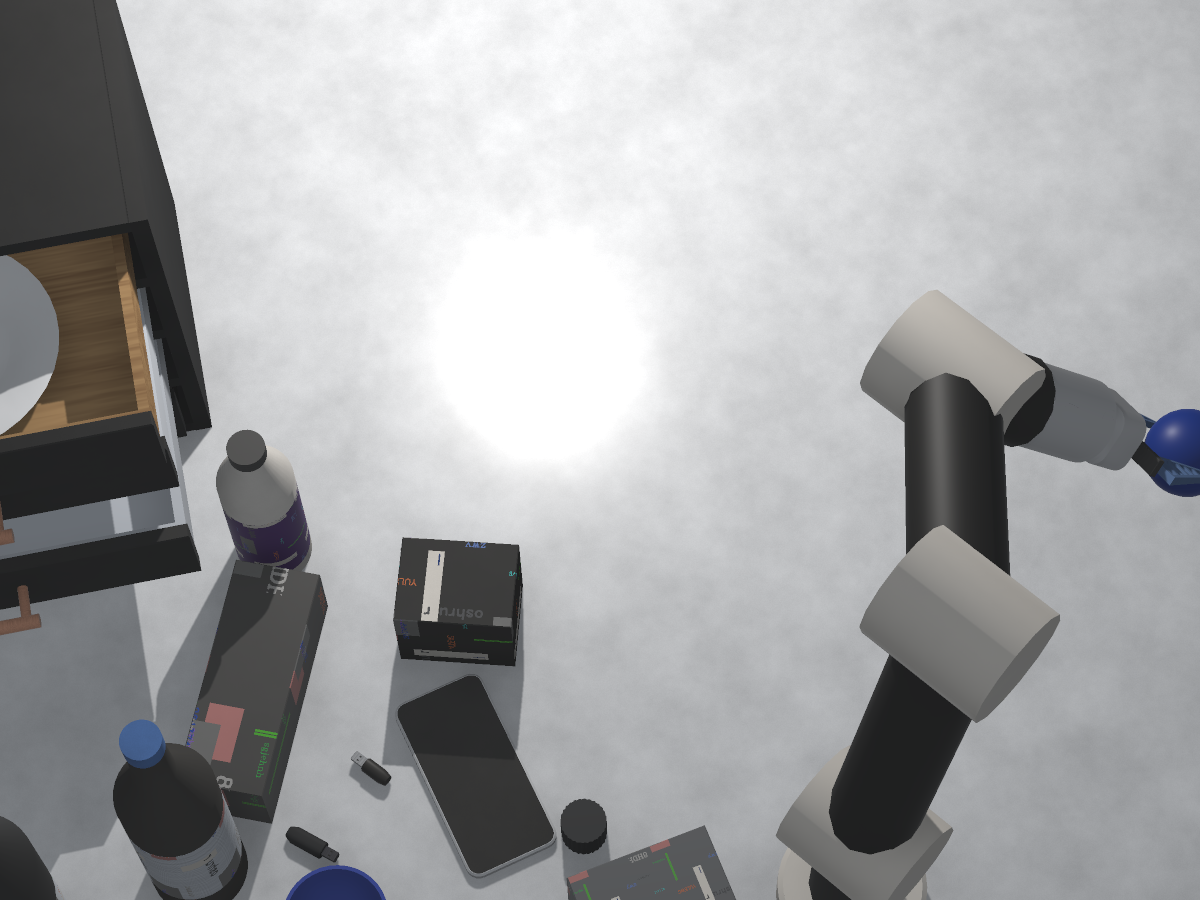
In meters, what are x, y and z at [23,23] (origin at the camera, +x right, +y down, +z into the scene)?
(-0.437, -0.324, 2.205)

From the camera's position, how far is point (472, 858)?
2281 mm

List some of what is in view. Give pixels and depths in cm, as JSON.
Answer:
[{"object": "phone", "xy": [475, 776], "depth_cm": 231.0}]

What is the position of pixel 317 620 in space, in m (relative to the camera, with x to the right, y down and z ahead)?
(-0.228, 0.138, 2.345)

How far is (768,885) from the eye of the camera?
89.66 inches

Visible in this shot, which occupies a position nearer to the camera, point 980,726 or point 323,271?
point 980,726

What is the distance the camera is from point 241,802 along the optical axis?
2.266 meters

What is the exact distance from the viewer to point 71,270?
220.7 cm

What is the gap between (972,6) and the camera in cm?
262.1

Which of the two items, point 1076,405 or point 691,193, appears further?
point 691,193

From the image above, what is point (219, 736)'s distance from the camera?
226.3 centimetres

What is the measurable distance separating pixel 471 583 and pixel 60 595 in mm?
321

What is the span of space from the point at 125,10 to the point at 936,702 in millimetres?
1128

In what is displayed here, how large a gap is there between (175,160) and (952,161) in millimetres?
684

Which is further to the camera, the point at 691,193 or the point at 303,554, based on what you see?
the point at 691,193

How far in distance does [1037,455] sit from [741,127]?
40.1cm

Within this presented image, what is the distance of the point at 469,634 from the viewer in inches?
90.52

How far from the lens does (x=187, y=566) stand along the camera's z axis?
2274 millimetres
